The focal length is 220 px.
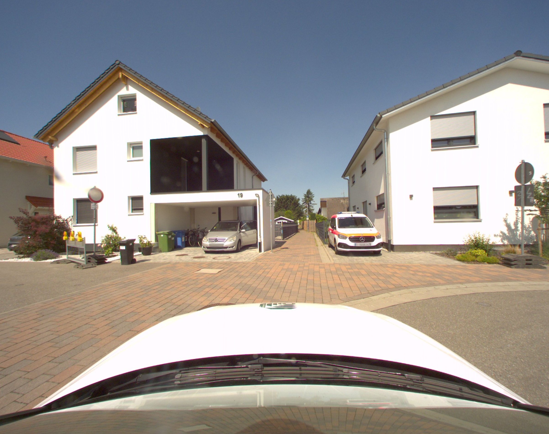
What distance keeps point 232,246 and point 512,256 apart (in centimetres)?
969

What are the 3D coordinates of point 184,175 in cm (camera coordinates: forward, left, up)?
(1539, 628, 289)

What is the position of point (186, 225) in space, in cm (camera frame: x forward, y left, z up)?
(1508, 602, -56)

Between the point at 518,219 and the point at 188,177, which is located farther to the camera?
the point at 188,177

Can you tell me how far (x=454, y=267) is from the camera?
21.0 ft

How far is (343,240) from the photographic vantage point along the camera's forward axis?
8.75 metres

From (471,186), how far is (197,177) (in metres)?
15.3

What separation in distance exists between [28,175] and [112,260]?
1312 cm

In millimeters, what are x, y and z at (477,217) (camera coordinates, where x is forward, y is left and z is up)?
(9095, -8342, -29)

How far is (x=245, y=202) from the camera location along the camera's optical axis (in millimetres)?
12388

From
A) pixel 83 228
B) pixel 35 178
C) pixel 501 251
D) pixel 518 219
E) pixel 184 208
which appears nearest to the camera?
pixel 501 251

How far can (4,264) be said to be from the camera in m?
8.95

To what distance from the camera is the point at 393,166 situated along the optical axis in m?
9.62

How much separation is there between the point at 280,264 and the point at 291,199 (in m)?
40.6

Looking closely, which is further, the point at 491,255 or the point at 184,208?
the point at 184,208

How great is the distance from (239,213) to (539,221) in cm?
1498

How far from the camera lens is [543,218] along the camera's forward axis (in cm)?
731

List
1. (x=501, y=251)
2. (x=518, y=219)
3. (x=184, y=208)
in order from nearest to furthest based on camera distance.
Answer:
(x=501, y=251) → (x=518, y=219) → (x=184, y=208)

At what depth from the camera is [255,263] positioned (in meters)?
7.45

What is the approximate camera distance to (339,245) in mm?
8876

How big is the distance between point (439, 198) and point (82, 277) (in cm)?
1320

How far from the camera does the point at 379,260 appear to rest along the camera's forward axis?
25.0ft

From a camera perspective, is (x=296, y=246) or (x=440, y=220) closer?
(x=440, y=220)
